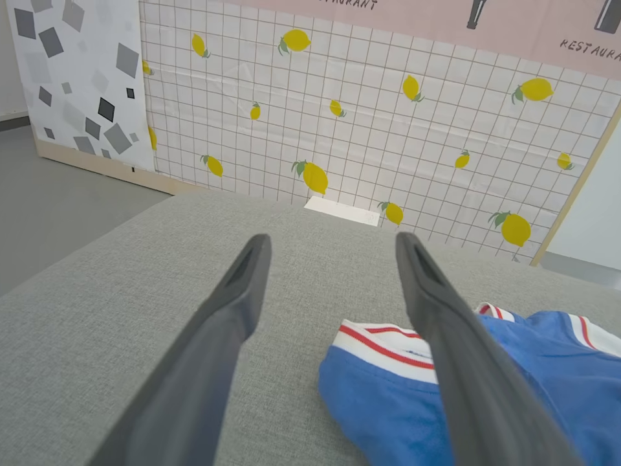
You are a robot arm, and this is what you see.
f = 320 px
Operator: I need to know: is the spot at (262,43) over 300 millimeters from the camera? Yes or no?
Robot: yes
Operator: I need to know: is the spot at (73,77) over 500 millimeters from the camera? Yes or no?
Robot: yes
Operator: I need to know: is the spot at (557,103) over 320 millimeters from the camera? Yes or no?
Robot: yes
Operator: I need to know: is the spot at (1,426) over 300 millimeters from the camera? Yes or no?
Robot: no
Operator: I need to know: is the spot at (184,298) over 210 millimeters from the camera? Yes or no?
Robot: yes
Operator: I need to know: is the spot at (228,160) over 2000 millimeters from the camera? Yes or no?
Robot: no
